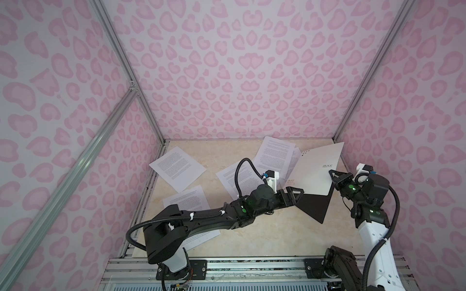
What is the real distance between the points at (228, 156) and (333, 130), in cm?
72.6
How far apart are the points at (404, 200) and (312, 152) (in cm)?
43.0
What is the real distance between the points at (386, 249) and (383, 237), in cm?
3.3
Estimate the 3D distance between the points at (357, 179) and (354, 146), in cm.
53.2
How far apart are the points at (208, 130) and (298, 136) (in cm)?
61.7
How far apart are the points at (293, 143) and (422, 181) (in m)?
0.653
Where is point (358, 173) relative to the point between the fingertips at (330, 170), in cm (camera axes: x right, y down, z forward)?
5.9, 0.1, -9.2
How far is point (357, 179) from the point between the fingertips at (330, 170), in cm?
12.6
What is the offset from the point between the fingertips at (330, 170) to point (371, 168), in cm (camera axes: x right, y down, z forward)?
10.6, -1.8, -9.5
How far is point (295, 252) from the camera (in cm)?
79.5
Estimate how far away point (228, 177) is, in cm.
104.6
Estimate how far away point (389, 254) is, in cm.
45.3
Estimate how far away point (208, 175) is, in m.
1.058
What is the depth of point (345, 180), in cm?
67.0
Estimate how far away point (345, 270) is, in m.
0.570
